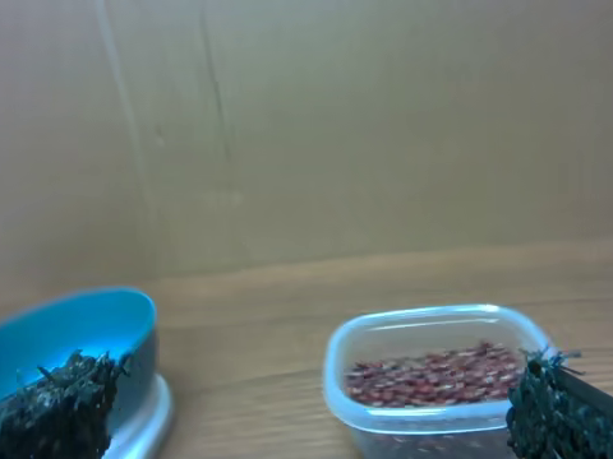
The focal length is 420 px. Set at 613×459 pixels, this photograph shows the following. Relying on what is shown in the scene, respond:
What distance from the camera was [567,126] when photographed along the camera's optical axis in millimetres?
547

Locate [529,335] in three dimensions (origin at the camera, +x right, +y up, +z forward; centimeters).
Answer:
(16.4, -7.8, 29.8)

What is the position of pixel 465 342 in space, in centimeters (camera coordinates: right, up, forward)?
(13.3, -9.5, 34.3)

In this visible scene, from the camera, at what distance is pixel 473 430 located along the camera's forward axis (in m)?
0.242

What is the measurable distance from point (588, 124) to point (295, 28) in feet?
1.359

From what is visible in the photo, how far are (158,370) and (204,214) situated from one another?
0.265 meters

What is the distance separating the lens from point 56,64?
59.5cm

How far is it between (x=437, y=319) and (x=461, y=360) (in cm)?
3.7

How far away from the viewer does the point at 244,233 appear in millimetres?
654

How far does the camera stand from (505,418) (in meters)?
0.245

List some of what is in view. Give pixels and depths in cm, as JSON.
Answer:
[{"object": "brown board wall", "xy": [362, 128], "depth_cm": 58.0}, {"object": "tub", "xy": [337, 384], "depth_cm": 28.8}, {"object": "bowl", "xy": [44, 351], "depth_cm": 39.7}]

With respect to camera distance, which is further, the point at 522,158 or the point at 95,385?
the point at 522,158

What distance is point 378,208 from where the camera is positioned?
616mm

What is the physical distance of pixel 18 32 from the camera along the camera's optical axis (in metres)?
0.586

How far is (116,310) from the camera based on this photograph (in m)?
0.407

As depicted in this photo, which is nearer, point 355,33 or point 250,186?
point 355,33

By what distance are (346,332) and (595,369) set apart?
0.720 ft

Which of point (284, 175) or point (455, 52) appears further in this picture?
point (284, 175)
